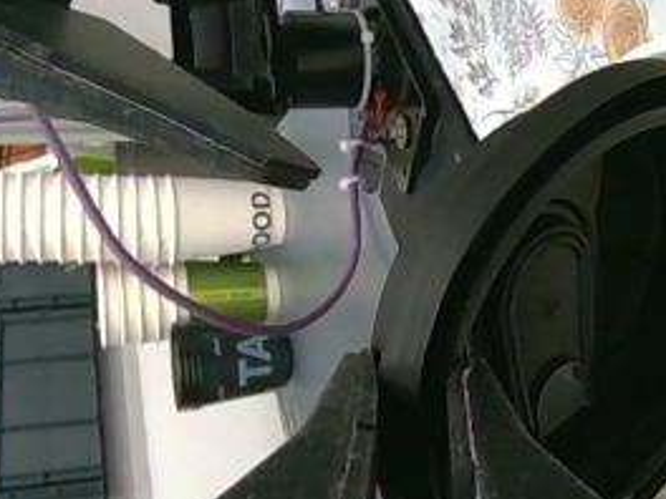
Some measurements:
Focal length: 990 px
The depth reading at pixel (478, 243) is 5 inches.
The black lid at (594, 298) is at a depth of 7 inches.
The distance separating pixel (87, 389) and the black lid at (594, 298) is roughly 108 inches.
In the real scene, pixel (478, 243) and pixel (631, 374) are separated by 3 inches, point to point.
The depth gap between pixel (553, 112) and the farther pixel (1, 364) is 106 inches.
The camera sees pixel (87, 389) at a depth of 110 inches.
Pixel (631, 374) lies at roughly 7 inches from the camera.
